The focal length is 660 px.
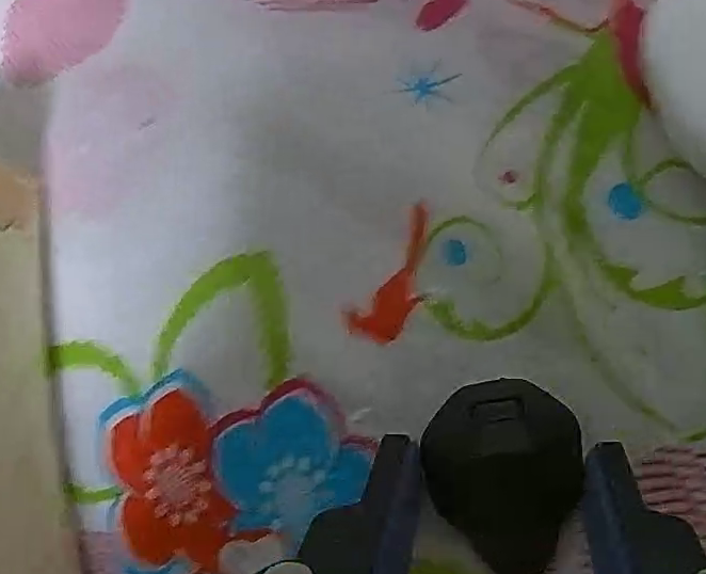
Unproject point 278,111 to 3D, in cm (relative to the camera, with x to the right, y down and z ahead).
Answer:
(-1.9, -4.3, 15.7)

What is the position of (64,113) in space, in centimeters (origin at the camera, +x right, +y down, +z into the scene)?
(-8.6, -4.9, 17.3)

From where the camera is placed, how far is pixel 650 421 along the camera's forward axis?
12.0 centimetres

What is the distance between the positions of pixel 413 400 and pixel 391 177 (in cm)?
5.0

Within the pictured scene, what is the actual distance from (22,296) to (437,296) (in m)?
0.10

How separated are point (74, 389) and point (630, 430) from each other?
12.7 centimetres

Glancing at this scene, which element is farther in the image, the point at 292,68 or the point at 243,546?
the point at 292,68

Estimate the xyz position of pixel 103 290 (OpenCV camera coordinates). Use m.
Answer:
(-0.062, 0.001, 0.154)

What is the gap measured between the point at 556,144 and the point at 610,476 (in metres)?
0.08

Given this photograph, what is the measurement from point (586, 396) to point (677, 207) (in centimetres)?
4.7

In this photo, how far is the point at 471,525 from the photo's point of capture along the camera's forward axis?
0.379 feet

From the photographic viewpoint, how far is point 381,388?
134mm

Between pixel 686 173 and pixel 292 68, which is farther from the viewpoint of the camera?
pixel 292 68

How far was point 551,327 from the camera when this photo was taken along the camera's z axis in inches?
5.11

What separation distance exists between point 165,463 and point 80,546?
0.107ft

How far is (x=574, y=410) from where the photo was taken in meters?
0.12

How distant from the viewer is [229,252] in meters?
0.15

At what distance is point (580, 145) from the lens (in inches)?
5.48

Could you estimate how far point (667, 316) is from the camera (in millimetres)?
125

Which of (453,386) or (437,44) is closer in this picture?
(453,386)

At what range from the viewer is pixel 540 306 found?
0.431 feet
